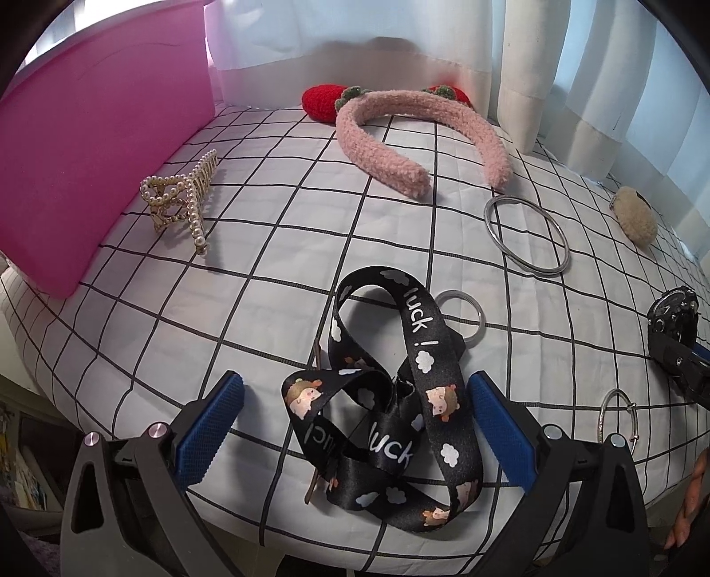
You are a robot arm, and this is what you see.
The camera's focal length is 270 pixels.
the spot at pixel [256, 283]-the pink fuzzy headband closer to camera: The spot at pixel [256, 283].
